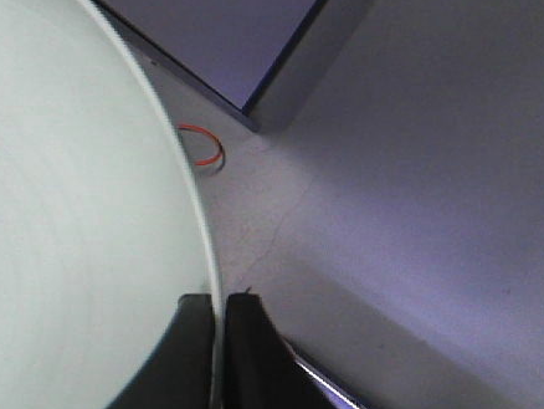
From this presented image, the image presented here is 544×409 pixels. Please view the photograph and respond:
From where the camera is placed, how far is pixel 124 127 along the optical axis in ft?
0.450

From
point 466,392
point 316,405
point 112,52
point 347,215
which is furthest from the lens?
point 347,215

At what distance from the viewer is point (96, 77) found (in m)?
0.137

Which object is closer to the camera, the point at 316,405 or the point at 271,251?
the point at 316,405

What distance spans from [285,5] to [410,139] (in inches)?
13.05

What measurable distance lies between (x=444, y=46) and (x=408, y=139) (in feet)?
0.566

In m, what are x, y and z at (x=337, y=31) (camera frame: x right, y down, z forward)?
(0.121, -0.323, 1.153)

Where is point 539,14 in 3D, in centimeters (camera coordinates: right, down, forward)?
(42.1, -30.2, 101.0)

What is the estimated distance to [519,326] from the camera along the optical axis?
105.8cm

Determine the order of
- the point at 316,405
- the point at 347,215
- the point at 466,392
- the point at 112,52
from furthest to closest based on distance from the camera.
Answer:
the point at 347,215
the point at 466,392
the point at 112,52
the point at 316,405

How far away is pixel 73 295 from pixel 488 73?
99.5cm

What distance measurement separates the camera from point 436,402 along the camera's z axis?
101.7cm

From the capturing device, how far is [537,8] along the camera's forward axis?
3.341ft

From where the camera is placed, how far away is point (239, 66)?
1.119 m

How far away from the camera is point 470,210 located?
3.399 feet

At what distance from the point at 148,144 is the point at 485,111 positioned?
989mm

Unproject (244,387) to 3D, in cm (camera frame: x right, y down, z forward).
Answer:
(-0.4, 2.5, 8.5)

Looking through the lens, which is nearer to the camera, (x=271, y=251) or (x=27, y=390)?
(x=27, y=390)

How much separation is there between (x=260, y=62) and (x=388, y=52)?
0.237 meters

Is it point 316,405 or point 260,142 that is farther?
point 260,142

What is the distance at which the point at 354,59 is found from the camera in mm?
1195

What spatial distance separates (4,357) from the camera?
14.8 centimetres

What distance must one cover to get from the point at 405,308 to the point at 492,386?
6.97 inches
